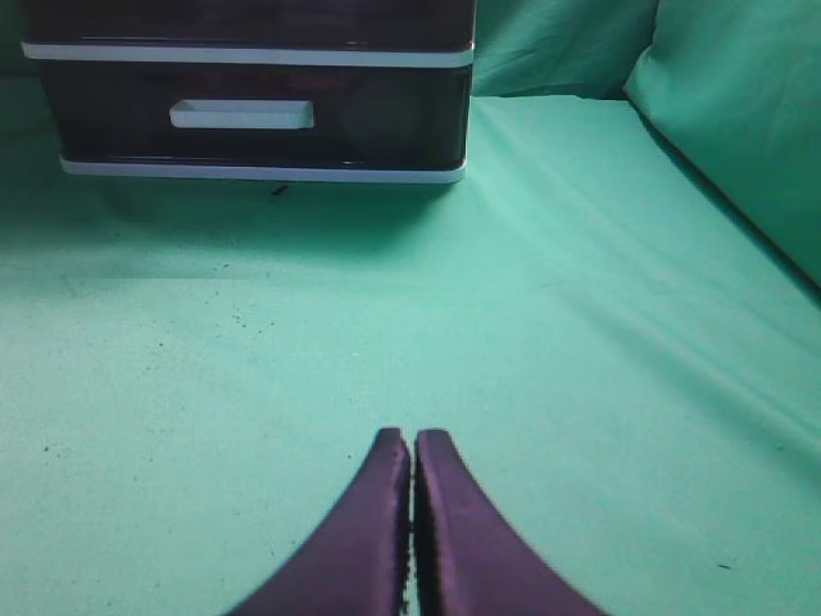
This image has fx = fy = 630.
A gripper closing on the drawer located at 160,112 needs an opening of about 6.1 cm.
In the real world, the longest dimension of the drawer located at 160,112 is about 24.2 cm.
